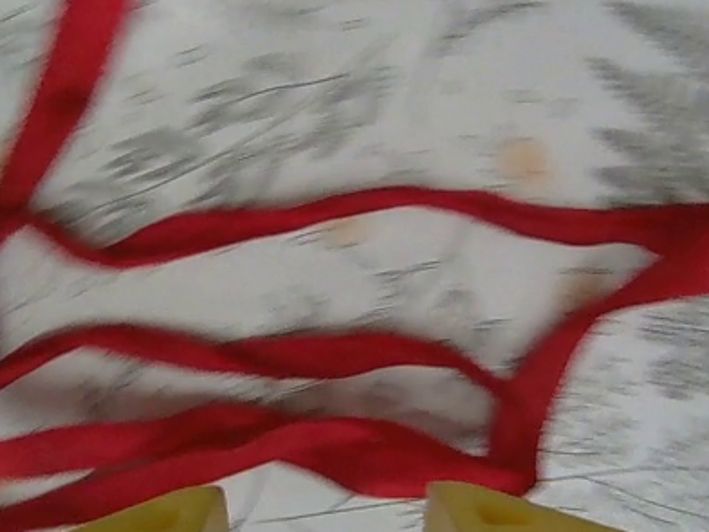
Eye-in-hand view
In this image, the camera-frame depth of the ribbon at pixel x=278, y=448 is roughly 22 centimeters.
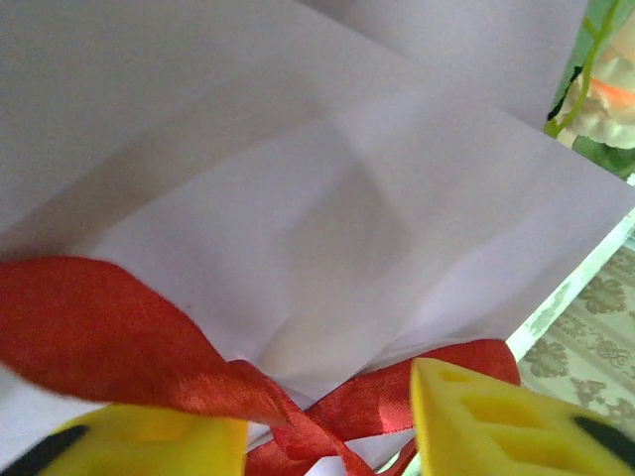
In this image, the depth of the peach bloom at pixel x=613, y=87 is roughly 12 centimeters.
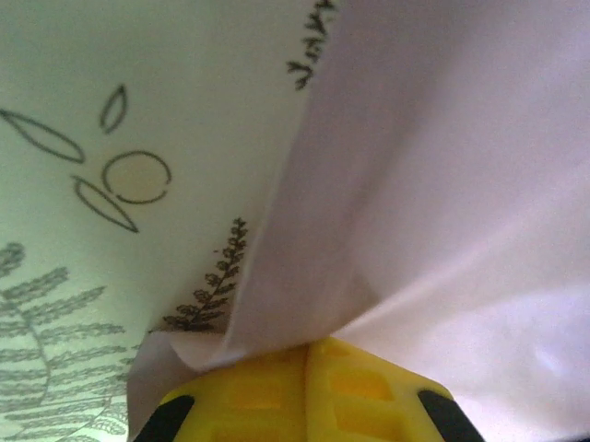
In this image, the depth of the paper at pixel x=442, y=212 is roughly 7 centimeters.
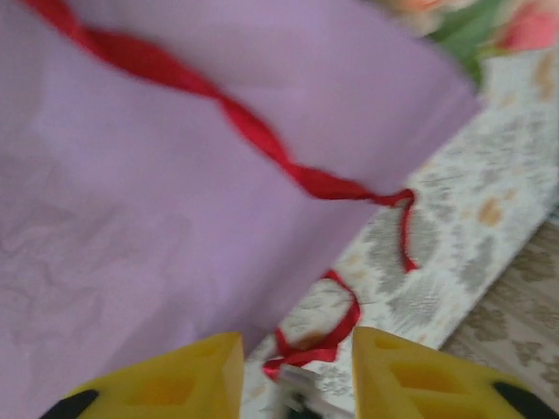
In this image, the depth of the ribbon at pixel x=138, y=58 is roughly 16 centimeters.
